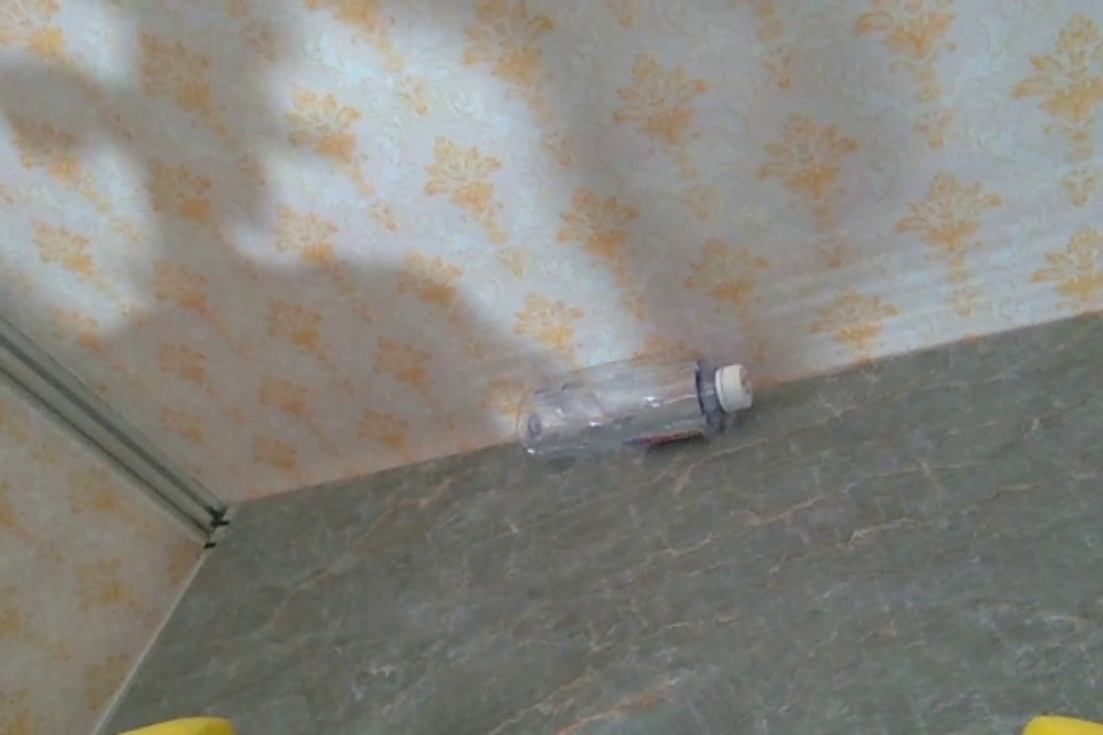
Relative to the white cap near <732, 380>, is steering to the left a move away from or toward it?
away from
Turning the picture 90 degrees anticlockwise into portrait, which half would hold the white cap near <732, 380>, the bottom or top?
top
